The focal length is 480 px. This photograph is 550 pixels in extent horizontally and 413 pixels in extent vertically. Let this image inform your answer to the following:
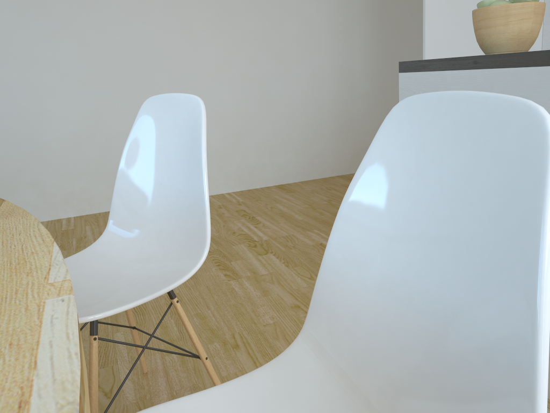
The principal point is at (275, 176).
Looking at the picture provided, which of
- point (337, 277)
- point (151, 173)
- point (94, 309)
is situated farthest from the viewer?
point (151, 173)

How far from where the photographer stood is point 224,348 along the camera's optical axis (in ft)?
5.51

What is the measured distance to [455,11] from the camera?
2857mm

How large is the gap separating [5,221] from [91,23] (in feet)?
9.64

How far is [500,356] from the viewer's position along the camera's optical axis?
0.45 meters

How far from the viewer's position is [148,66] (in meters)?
3.54

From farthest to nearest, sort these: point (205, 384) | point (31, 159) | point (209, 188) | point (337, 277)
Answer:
point (209, 188) → point (31, 159) → point (205, 384) → point (337, 277)

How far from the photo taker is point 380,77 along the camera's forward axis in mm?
4313

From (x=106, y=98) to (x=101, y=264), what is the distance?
2430mm

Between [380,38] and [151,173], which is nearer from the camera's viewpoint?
[151,173]

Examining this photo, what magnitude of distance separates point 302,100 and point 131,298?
319cm

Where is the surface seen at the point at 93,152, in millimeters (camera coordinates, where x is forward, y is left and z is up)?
(3495, 1337, 172)

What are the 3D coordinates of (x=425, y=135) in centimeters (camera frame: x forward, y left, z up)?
(61, -19, 5)

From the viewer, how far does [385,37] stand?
4.26 meters

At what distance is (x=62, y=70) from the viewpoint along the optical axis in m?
3.32

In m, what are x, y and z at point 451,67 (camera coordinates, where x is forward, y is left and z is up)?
(1.50, -0.56, 0.34)

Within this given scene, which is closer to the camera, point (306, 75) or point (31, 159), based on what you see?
point (31, 159)

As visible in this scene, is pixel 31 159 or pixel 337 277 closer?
pixel 337 277

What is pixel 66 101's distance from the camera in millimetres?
3369

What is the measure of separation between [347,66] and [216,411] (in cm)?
379

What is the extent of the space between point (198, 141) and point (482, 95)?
2.67 feet

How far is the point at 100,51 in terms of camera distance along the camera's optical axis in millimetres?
3396

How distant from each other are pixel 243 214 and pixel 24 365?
294 cm
